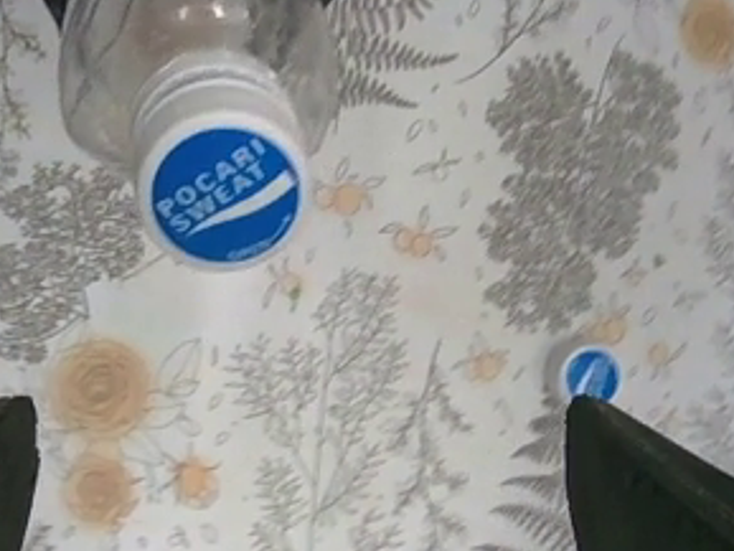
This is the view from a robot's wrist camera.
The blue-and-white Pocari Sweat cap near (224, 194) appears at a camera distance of 16.1 centimetres.
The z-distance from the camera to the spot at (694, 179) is 45.6 centimetres.
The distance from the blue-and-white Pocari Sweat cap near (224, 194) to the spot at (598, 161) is 31.2 centimetres.
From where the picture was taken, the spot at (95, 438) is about 39.7 centimetres away.
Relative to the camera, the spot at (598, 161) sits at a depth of 44.5 centimetres.
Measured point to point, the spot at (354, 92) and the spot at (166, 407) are 15.2 centimetres apart.
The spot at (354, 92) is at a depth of 42.1 centimetres.
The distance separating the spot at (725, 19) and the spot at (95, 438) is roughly 33.1 centimetres.
